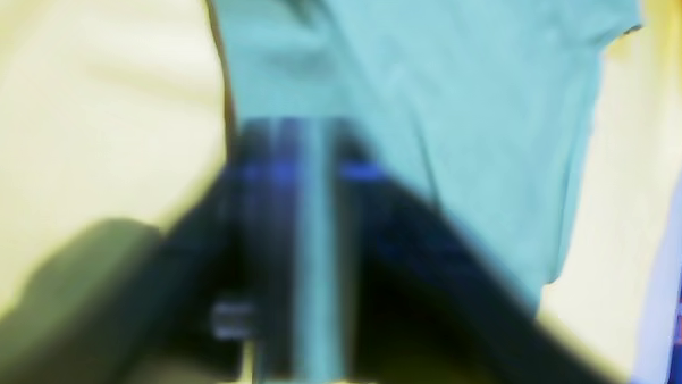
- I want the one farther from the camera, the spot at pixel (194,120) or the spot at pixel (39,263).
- The spot at pixel (194,120)
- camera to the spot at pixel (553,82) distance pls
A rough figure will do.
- 33 cm
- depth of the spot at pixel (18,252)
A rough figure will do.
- 14 cm
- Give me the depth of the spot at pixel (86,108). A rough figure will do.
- 15 cm
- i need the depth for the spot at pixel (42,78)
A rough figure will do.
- 15 cm
